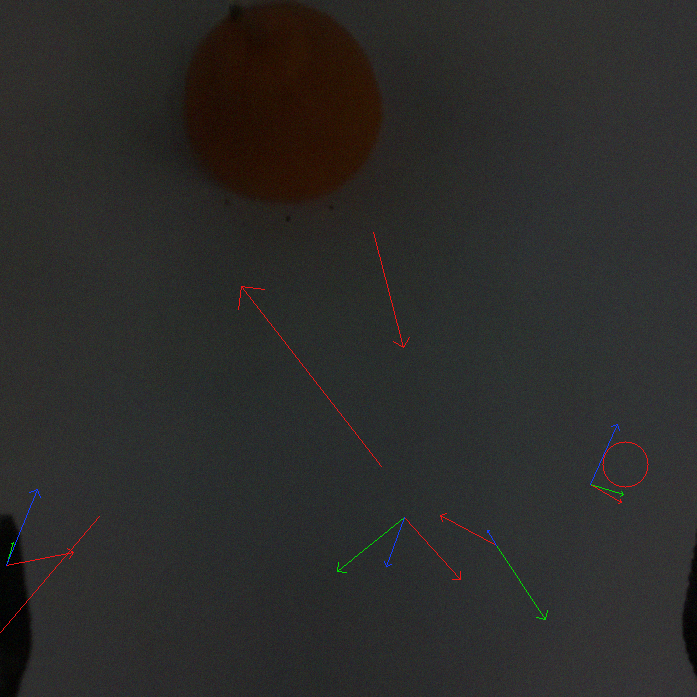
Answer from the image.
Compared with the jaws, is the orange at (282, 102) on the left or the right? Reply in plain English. Compared with the jaws, the orange at (282, 102) is off to the left.
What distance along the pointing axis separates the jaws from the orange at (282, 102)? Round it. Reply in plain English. Measured along the approach axis, the fingertips are short of the orange at (282, 102) by 10 in.
